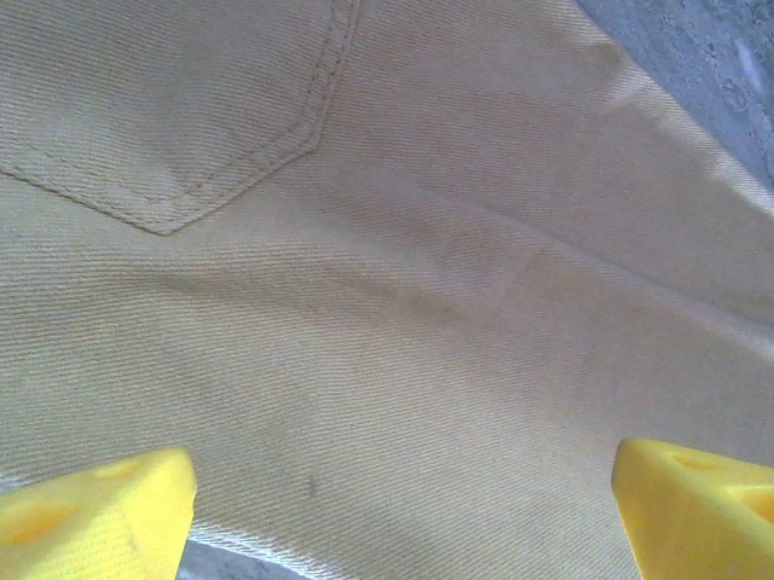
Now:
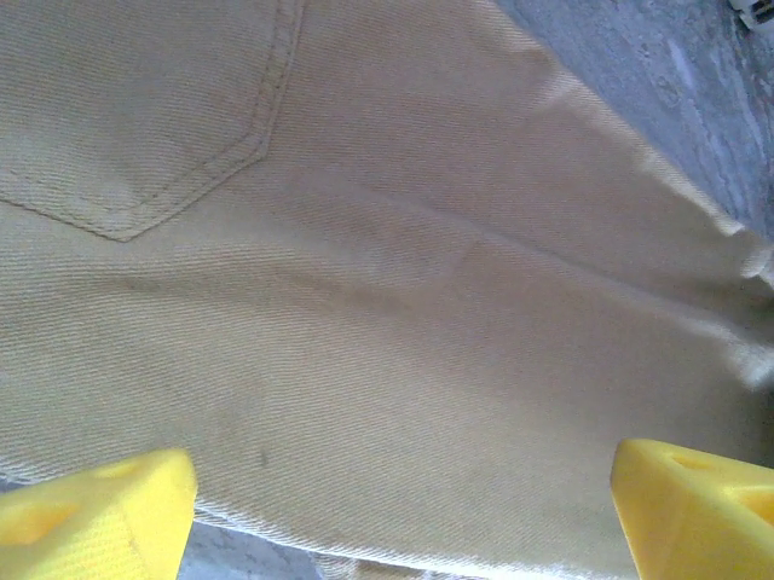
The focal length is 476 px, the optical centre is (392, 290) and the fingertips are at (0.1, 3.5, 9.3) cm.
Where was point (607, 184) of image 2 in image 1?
[678, 192]
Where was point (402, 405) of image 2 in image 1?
[456, 427]
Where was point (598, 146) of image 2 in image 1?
[667, 150]
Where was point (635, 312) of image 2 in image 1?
[708, 332]
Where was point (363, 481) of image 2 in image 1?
[419, 513]
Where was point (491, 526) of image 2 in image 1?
[558, 569]
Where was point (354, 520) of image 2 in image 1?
[412, 559]
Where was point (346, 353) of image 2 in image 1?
[398, 367]
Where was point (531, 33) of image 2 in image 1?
[599, 26]
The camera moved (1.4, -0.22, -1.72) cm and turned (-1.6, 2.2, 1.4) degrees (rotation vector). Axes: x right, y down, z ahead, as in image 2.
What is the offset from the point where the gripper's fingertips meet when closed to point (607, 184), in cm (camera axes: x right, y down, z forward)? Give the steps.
Match in image 1: (678, 192)
Lens distortion: small
With the camera's turn undone = (678, 192) rotated by (1.6, -2.2, -1.4) degrees = (653, 174)
Parallax in x = 653 − 607 = 46 px
Pixels from centre = 653 − 392 = 261 px
Depth = (focal length × move right − pixels from centre × move ahead) ÷ parallax = (476 × 1.4 − 261 × (-1.72)) ÷ 46 = (666.4 − (-448.92)) ÷ 46 = 1115.32 ÷ 46 = 24.2 cm
Right of the camera ≈ 11.1 cm
Down from the camera ≈ -5.5 cm
From the fingertips = (right, down, depth) − fingertips = (11.1, -5.5, 24.2) − (0.1, 3.5, 9.3) = (11.0, -9.0, 14.9) cm
Is that point where the fingertips would close? no
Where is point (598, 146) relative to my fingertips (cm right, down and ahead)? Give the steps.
Match in image 1: (667, 150)
Lens distortion: small
With the camera's turn undone = (667, 150) rotated by (1.6, -2.2, -1.4) degrees = (642, 132)
Parallax in x = 642 − 598 = 44 px
Pixels from centre = 642 − 392 = 250 px
Depth = (focal length × move right − pixels from centre × move ahead) ÷ parallax = (476 × 1.4 − 250 × (-1.72)) ÷ 44 = (666.4 − (-430)) ÷ 44 = 1096.4 ÷ 44 = 24.9 cm
Right of the camera = (x − centre x) × depth ÷ focal length = (598 − 392) × 24.9 ÷ 476 = 10.8 cm
Down from the camera = (y − centre y) × depth ÷ focal length = (146 − 290) × 24.9 ÷ 476 = -7.5 cm
From the fingertips = (right, down, depth) − fingertips = (10.8, -7.5, 24.9) − (0.1, 3.5, 9.3) = (10.7, -11.0, 15.6) cm
Is that point where the fingertips would close? no
